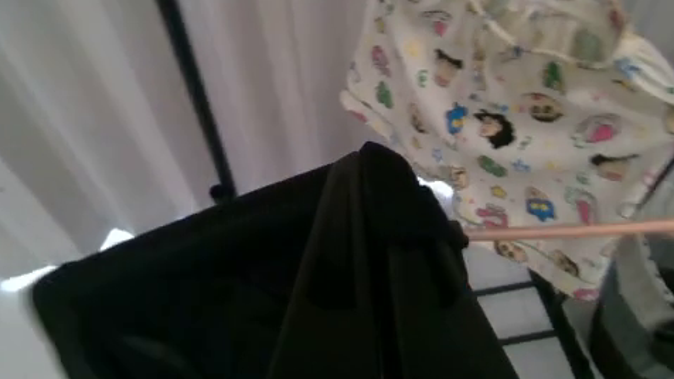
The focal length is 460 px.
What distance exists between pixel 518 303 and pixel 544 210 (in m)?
0.779

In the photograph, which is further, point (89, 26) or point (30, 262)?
point (30, 262)

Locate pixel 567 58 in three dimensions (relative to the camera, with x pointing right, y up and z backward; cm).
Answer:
(22.4, 12.8, -45.0)

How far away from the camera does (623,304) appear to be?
988 millimetres

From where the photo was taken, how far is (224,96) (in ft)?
3.824

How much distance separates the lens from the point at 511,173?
62.0 cm

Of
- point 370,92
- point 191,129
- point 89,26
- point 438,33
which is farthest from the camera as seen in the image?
point 191,129

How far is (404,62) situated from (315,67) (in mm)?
525

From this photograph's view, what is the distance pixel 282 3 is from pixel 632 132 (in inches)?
29.75

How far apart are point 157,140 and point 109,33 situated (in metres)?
0.340

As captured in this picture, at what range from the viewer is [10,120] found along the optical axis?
108.1cm

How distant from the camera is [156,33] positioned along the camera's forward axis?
3.224 ft

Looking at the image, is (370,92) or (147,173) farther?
(147,173)

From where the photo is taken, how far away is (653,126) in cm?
44.4

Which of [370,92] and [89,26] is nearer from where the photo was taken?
[370,92]

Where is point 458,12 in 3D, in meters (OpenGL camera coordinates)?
(0.143, 0.212, -0.544)

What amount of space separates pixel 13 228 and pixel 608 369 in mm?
1729

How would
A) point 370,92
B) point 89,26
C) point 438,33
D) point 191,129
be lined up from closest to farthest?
1. point 438,33
2. point 370,92
3. point 89,26
4. point 191,129

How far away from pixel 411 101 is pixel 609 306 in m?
0.729

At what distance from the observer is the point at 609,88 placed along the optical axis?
1.470ft

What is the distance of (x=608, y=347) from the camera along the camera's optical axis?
42.93 inches

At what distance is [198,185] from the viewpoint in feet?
4.586

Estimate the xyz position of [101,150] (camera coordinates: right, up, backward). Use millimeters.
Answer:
(-643, 107, -1230)
